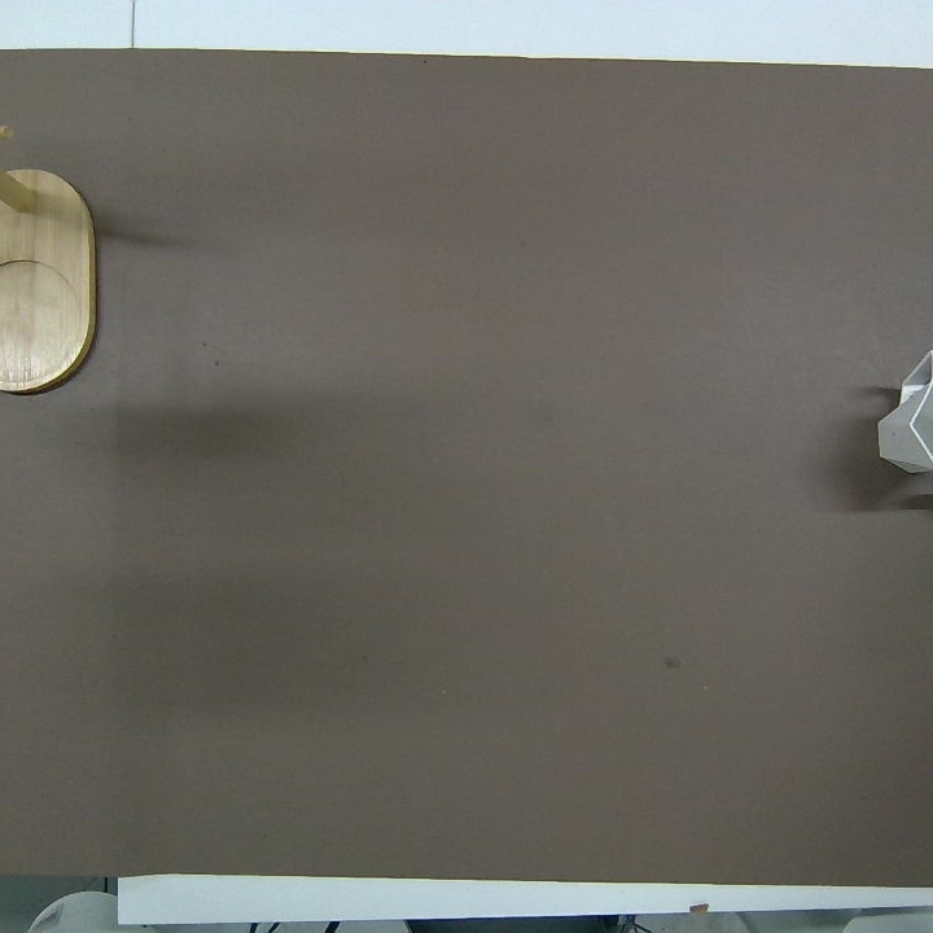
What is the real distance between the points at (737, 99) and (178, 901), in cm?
94.0
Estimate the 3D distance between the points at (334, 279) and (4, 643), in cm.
46.5
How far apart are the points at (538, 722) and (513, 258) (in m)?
0.450
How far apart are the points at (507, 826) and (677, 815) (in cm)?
15.8
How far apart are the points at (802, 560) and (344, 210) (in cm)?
56.5
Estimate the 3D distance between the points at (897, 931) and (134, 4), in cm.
119.9
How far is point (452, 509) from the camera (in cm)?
84.7
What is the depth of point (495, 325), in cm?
86.6
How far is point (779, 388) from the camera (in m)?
0.856
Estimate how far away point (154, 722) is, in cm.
82.5
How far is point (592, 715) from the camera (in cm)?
83.4
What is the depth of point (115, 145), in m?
0.878
